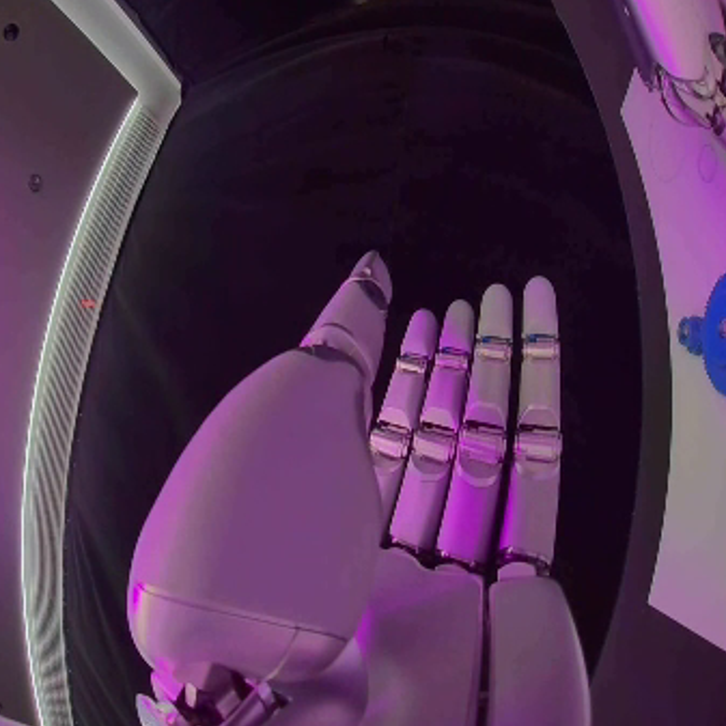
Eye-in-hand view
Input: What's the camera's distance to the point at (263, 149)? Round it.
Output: The depth is 74 centimeters.
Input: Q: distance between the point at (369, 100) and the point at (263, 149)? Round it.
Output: Around 32 centimeters, point to point.
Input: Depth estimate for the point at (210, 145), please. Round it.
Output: Roughly 90 centimeters.
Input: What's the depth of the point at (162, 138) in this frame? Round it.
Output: The depth is 120 centimeters.
